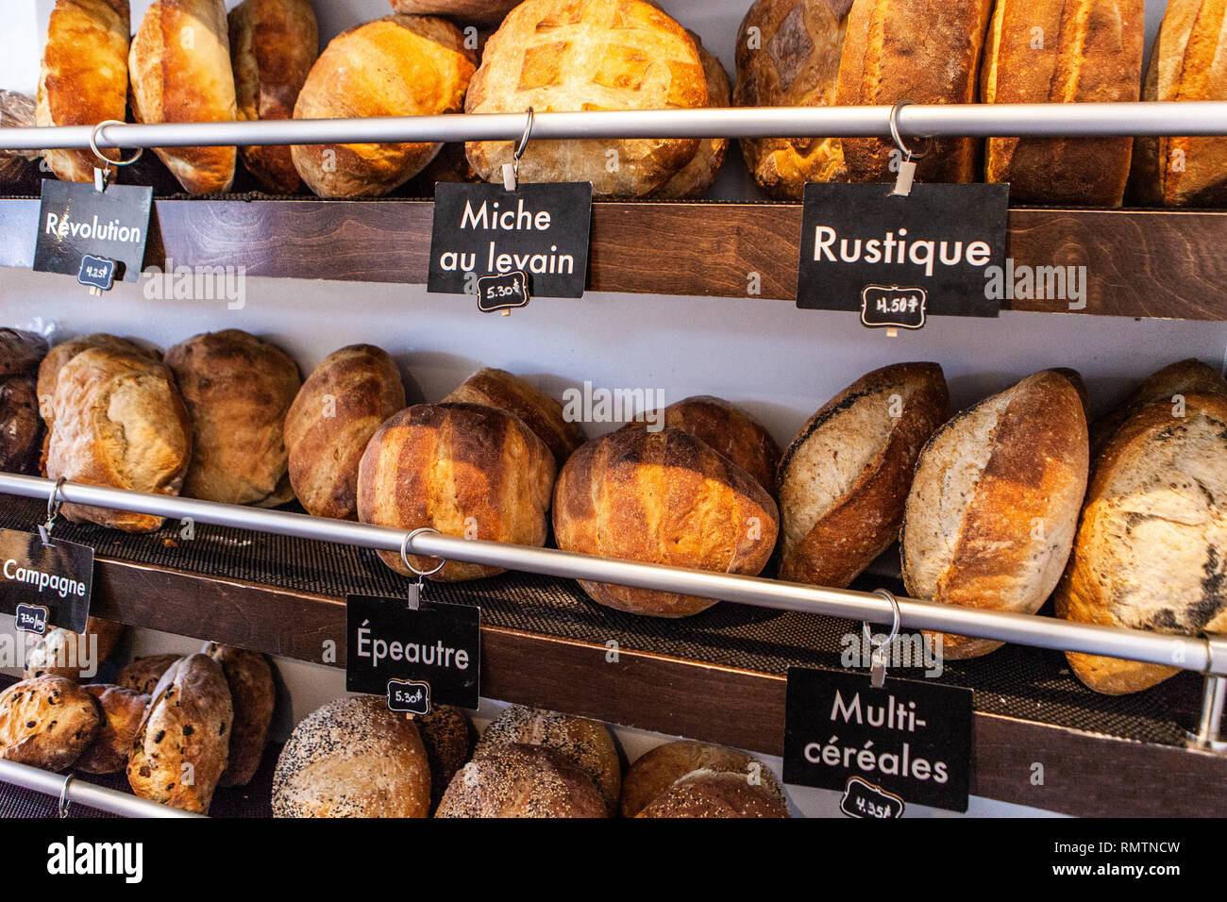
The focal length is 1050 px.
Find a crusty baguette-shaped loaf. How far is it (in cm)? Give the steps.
Position in the image: (998, 505)
Endpoints: (941, 649), (1051, 372)
Apparent span = √((1051 − 941)² + (649 − 372)²) = 298 px
Actual span ≈ 22.8 cm
Depth = focal length × actual span ÷ apparent span = 1050 × 22.8 ÷ 298 = 80.3 cm
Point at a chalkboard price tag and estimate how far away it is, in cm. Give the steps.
Position in the image: (878, 739)
Endpoints: (784, 717), (968, 761)
Apparent span = √((968 − 784)² + (761 − 717)²) = 189 px
Actual span ≈ 14.2 cm
Depth = focal length × actual span ÷ apparent span = 1050 × 14.2 ÷ 189 = 78.9 cm
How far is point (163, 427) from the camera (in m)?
1.146
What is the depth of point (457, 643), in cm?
91.3
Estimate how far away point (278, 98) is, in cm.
111.0
